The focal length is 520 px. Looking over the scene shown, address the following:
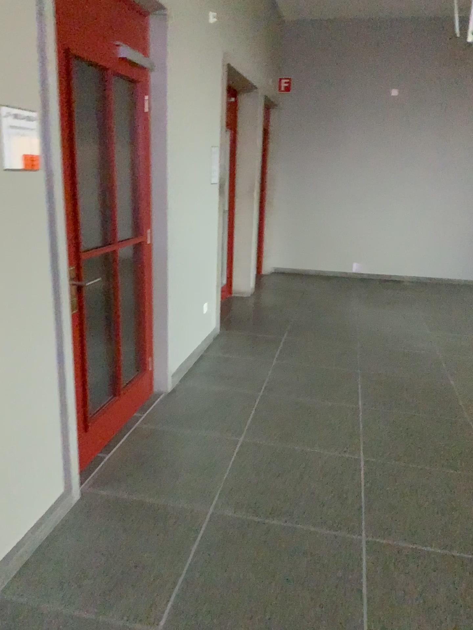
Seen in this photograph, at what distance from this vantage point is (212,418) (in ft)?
10.8

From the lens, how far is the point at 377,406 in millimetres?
3553

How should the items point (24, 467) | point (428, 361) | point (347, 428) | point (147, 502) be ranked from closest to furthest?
point (24, 467) → point (147, 502) → point (347, 428) → point (428, 361)

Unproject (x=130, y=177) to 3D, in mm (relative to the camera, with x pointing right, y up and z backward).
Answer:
(-627, 782, -3113)

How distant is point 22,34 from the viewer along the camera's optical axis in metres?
1.85

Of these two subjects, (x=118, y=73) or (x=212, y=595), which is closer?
(x=212, y=595)

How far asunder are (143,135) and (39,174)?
1265 mm

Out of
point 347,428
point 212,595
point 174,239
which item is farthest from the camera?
point 174,239

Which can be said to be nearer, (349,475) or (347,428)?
(349,475)

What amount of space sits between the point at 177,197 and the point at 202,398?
4.68 ft

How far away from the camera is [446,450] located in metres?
3.02

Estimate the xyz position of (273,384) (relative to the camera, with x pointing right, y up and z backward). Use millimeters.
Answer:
(281, -563, -3867)

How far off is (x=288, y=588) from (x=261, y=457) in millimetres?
915

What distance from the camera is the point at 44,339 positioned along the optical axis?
6.95 ft

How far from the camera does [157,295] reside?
3.44 metres

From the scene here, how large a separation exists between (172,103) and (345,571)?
9.52 feet

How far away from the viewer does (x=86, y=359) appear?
9.09 ft

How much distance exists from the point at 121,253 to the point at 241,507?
5.20 feet

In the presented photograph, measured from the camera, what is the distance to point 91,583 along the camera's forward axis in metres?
1.96

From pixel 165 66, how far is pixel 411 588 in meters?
3.02

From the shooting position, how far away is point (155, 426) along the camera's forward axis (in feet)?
10.4

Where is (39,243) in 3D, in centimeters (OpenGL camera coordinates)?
(-75, 25, -201)

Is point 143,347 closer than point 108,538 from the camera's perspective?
No
